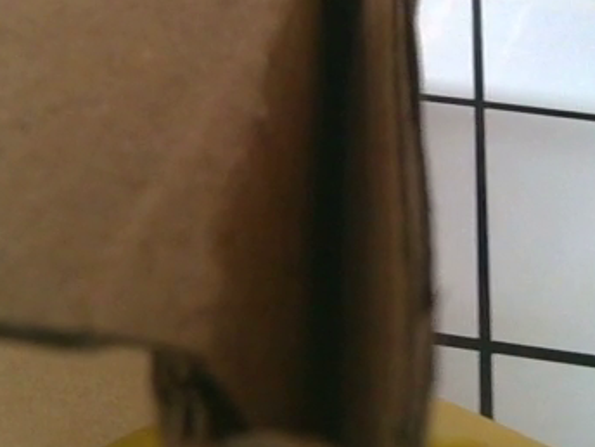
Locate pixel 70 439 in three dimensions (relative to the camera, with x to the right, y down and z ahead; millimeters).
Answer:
(-58, 55, 179)

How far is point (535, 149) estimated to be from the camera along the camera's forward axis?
245 millimetres

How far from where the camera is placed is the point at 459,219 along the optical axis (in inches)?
8.92

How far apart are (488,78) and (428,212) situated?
77mm

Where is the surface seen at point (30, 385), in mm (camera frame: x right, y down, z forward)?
(-72, 43, 187)

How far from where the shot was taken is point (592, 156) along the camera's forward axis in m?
0.243

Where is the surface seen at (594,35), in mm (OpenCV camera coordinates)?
(126, -80, 283)

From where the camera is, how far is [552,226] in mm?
225

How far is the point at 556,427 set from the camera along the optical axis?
0.614ft

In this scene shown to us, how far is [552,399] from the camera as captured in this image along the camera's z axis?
7.54 inches

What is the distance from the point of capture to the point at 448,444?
72mm

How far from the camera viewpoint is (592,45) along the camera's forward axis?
0.916ft

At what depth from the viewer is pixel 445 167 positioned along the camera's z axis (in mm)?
240
